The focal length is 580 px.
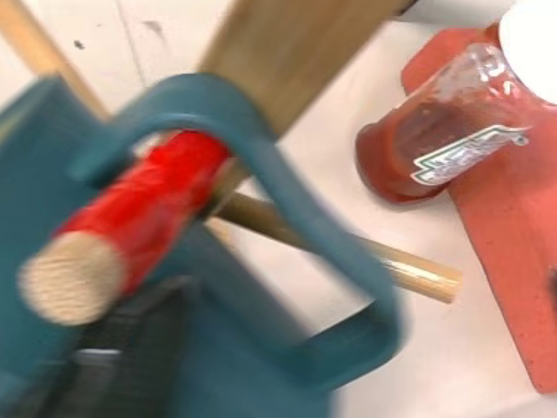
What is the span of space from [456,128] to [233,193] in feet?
0.643

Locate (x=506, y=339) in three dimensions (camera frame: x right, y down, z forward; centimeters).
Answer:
(14.2, 8.1, 35.1)

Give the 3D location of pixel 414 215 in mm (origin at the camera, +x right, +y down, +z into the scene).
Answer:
(85, 4, 359)

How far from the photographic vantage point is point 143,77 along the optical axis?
1.042 feet

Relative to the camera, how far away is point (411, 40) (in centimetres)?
42.0

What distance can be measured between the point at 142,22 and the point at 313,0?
26.6 centimetres

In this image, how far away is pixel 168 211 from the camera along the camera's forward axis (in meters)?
0.083

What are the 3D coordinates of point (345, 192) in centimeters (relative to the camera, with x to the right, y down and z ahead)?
(4.0, -1.0, 34.3)

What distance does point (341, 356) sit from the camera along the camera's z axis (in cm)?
12.7

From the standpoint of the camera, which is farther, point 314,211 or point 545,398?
point 545,398

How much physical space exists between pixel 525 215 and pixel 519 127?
0.077 metres

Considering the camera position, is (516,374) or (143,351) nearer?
(143,351)

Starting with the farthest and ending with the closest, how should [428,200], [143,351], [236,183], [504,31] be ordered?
[428,200] > [504,31] > [236,183] > [143,351]

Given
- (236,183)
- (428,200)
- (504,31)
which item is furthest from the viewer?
(428,200)

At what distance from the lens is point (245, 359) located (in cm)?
11.8

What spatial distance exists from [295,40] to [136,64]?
242 mm

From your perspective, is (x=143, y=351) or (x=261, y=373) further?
(x=261, y=373)

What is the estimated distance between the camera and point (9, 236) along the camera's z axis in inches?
3.44

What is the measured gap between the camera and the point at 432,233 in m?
0.360

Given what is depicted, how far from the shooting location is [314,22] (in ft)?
0.303

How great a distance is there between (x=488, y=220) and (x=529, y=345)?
0.079 meters

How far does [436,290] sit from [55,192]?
9.6 cm

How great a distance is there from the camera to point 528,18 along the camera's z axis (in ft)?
0.816
